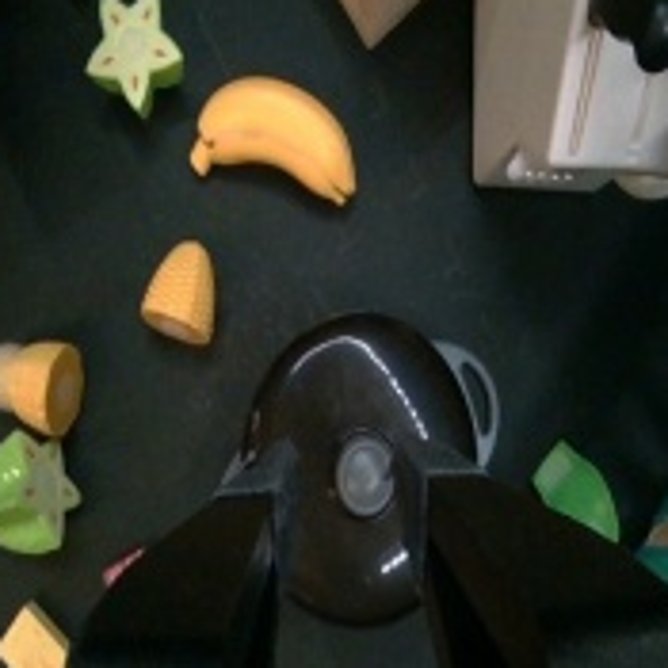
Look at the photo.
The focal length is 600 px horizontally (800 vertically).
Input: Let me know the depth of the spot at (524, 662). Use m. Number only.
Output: 0.076
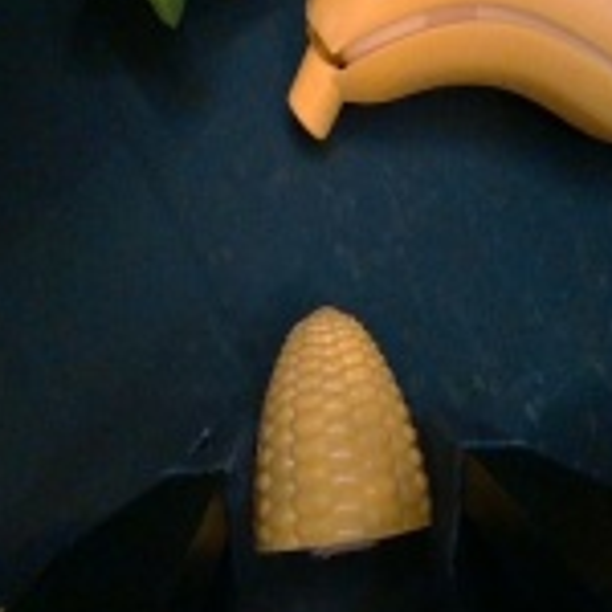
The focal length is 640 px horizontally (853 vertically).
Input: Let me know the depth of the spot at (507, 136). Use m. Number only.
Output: 0.161
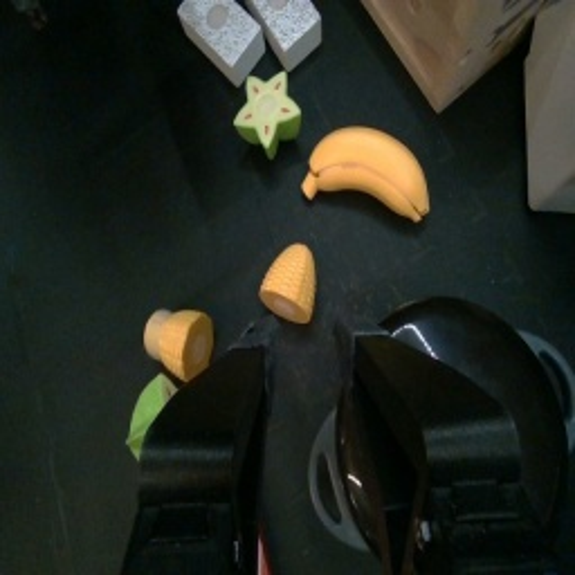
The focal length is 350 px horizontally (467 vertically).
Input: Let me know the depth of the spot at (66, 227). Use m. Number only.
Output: 0.316
